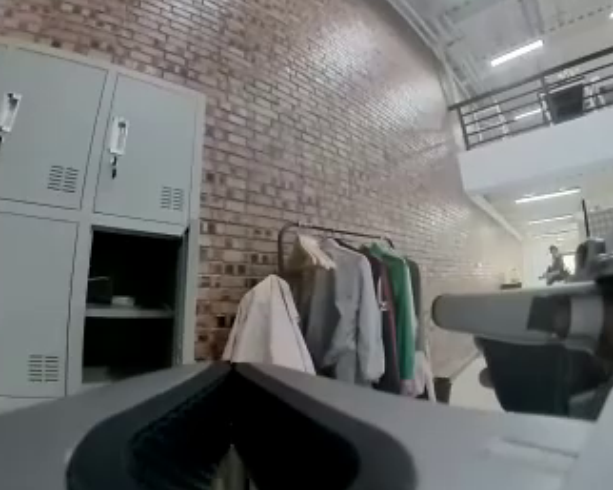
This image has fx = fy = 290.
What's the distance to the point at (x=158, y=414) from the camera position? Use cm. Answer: 6.2 cm
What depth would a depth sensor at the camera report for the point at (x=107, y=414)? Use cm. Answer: 5.5 cm
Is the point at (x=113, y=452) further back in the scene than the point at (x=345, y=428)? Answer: no
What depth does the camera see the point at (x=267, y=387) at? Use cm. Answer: 8.8 cm
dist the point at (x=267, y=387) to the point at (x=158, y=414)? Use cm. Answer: 3.6 cm
